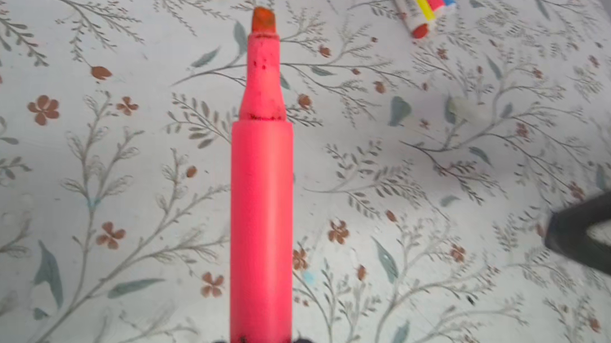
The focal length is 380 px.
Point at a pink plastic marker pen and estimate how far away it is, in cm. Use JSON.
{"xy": [260, 258], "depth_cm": 8.6}
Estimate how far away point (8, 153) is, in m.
0.206
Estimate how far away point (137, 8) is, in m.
0.268
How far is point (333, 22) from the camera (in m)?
0.334
